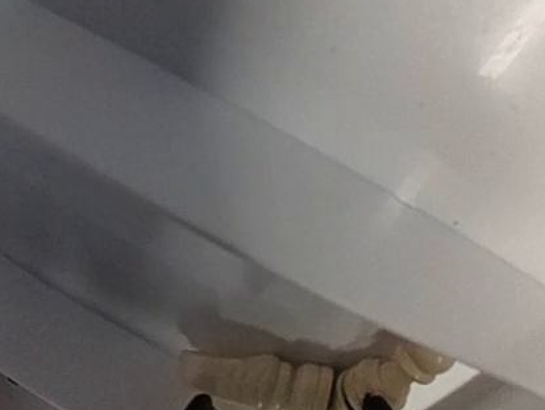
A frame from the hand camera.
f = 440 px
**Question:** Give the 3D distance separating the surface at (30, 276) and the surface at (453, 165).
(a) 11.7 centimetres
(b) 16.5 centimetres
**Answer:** a

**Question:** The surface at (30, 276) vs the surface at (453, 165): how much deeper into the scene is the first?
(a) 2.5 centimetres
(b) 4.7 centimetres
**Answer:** b

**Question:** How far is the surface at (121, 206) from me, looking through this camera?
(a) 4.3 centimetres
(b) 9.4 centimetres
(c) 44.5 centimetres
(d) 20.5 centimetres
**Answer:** b

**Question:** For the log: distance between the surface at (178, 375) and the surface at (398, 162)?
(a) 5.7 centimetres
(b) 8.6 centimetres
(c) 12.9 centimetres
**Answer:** b

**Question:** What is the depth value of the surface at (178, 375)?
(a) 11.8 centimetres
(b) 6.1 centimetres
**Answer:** a

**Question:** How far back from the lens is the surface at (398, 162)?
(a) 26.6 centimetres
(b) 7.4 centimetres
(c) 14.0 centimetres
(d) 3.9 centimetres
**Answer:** b

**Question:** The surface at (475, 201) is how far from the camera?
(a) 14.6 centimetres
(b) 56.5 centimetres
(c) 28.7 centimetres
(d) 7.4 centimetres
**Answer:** d

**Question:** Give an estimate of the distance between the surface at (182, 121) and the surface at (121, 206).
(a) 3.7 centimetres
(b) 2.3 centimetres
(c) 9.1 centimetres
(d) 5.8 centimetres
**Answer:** a

